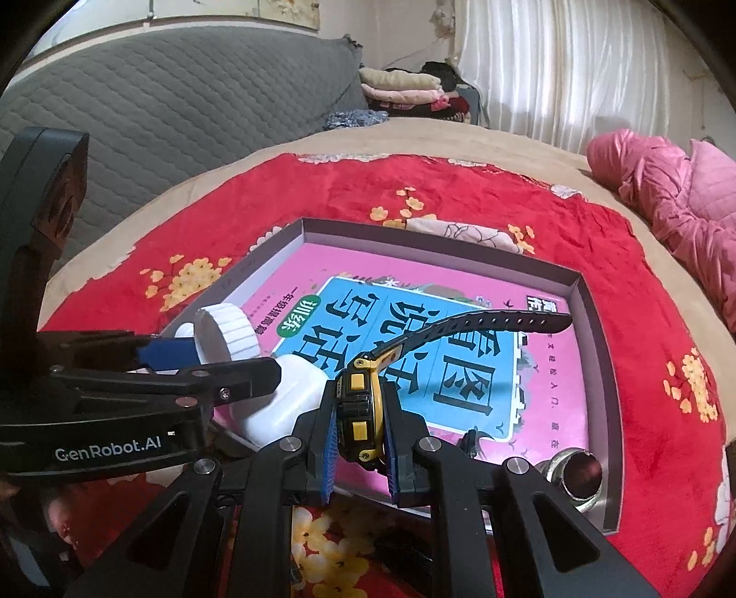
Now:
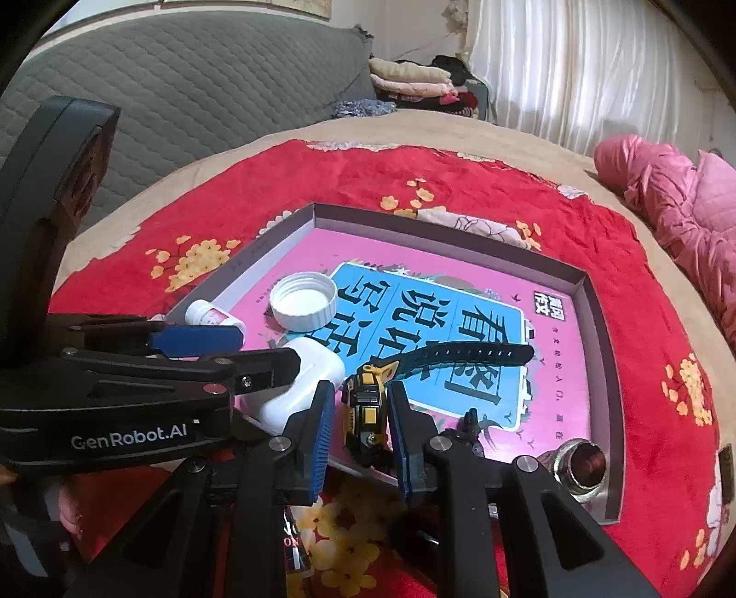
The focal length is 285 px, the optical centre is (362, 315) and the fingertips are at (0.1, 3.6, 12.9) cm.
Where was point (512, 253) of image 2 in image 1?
[504, 258]
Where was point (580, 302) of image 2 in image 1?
[575, 304]
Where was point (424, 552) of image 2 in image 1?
[413, 565]
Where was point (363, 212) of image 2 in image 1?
[352, 225]
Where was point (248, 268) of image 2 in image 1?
[238, 286]
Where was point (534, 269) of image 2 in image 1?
[526, 273]
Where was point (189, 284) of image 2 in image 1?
[182, 303]
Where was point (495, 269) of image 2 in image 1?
[486, 276]
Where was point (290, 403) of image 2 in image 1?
[278, 417]
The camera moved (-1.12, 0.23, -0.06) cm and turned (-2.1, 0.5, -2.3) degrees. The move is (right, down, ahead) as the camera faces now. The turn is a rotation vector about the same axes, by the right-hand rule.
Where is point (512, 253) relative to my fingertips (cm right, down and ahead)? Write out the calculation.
Match in image 1: (504, 258)
Lens distortion: too large to triangulate
Depth by eye ~ 24.0 cm
Right of the camera ~ 14.3 cm
Down from the camera ~ -5.9 cm
Offset = (right, down, depth) - fingertips = (14.3, -5.9, 24.0) - (0.1, 3.6, 12.9) = (14.2, -9.5, 11.1) cm
Between the fingers? no
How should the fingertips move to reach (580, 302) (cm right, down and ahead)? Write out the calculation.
Match in image 1: (575, 304)
Lens distortion: too large to triangulate
Depth by eye ~ 20.9 cm
Right of the camera ~ 20.5 cm
Down from the camera ~ -1.3 cm
Offset = (right, down, depth) - fingertips = (20.5, -1.3, 20.9) - (0.1, 3.6, 12.9) = (20.4, -4.9, 8.0) cm
Between the fingers? no
